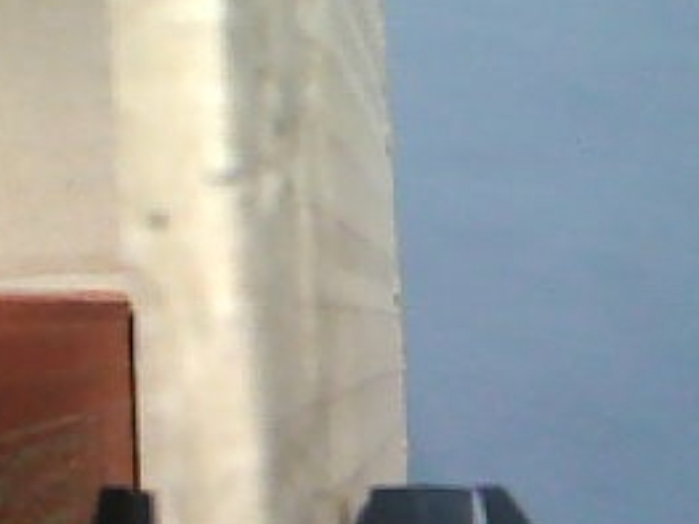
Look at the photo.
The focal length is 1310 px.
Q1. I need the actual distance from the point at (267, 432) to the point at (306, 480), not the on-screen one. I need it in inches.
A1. That's roughly 0.5 in.

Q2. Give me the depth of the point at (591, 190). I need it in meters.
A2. It's about 0.698 m away.

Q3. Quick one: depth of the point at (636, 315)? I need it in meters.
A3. About 0.644 m from the camera.

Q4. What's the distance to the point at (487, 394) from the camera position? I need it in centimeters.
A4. Maybe 61.6 cm.

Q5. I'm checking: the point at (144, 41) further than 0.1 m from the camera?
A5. no

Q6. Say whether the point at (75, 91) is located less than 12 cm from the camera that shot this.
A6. no

